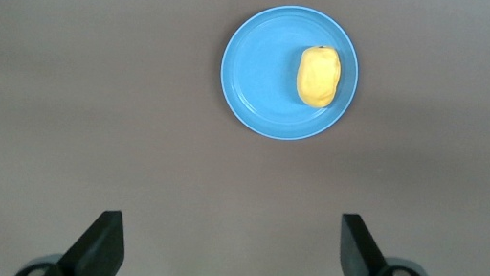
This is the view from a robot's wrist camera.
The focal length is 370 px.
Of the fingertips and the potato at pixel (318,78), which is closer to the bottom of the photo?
the fingertips
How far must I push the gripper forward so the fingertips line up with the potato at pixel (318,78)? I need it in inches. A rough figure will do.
14
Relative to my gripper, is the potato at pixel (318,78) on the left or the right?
right
